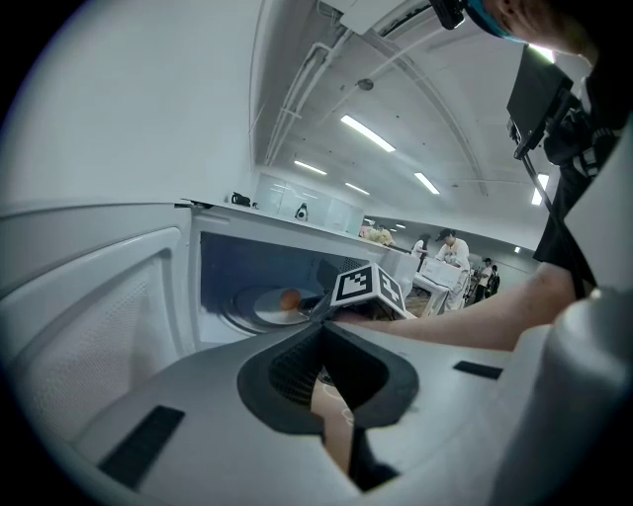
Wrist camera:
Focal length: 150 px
[INFO] the turntable seen at [241, 307] depth (inches): 11.8
[INFO] camera depth of the spot at pixel [429, 158] (inches): 115.5
[INFO] 3D dist the turntable seen at [241, 307] to the spot at pixel [236, 319] (inches): 1.8
[INFO] closer to viewer the spot at pixel [372, 206] vs the spot at pixel [351, 287]: spot at pixel [351, 287]
[INFO] depth reading for the spot at pixel [236, 319] (inches): 10.0
[INFO] depth order the spot at pixel [226, 170] vs the spot at pixel [231, 126] - farther: spot at pixel [226, 170]
[INFO] dist the spot at pixel [226, 170] to the spot at pixel [351, 287] (inches): 71.8
[INFO] camera depth of the spot at pixel [256, 118] (inches): 70.0
